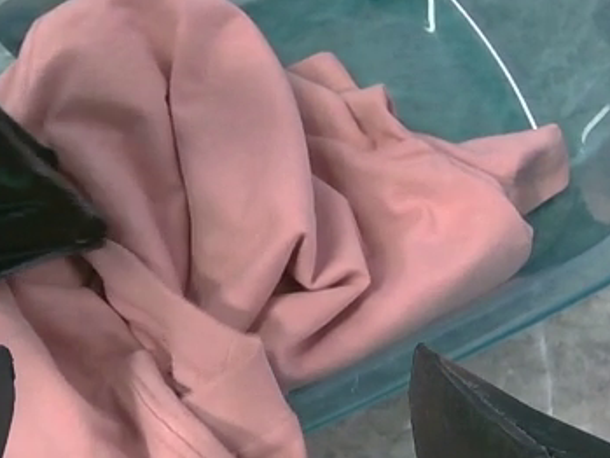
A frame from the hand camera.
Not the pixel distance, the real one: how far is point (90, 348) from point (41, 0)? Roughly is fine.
Approximately 182mm.
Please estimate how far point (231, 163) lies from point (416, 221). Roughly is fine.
approx 77mm
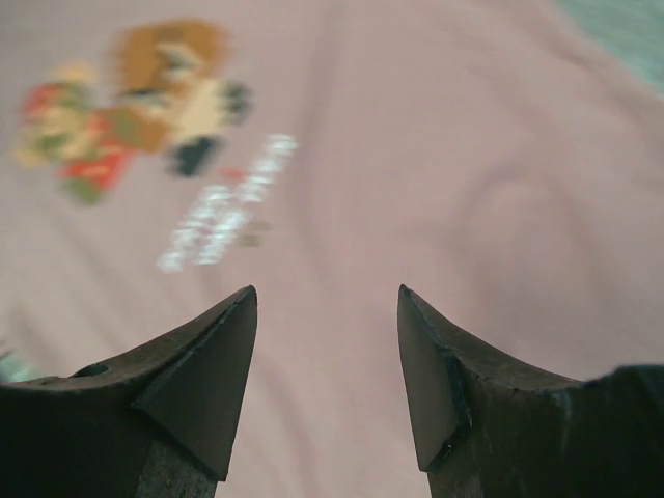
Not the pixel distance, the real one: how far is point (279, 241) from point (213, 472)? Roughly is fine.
Approximately 208mm.
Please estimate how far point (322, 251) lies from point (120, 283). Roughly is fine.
approx 172mm
